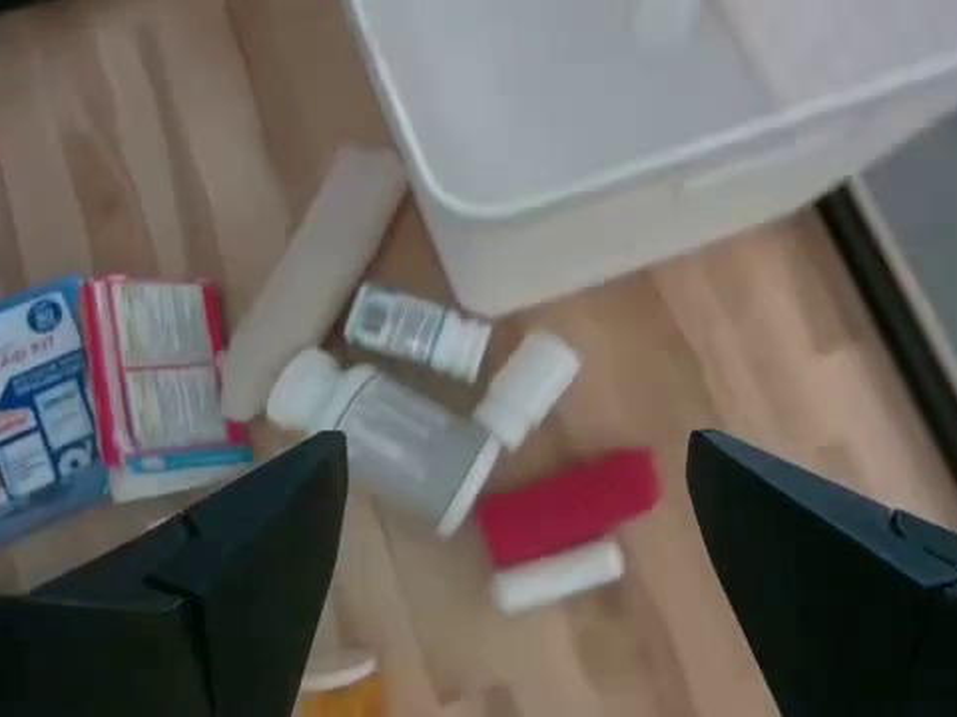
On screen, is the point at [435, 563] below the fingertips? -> Yes.
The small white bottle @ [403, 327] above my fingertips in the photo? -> Yes.
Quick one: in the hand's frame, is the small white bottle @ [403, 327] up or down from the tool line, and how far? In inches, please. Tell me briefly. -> Shift 2.5 inches down.
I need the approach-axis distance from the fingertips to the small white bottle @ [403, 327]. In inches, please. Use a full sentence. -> In the pointing direction, the distance still to close between the jaws and the small white bottle @ [403, 327] is 10.7 inches.
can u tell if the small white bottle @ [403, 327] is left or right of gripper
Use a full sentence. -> To line up with the small white bottle @ [403, 327], the gripper must shift left.
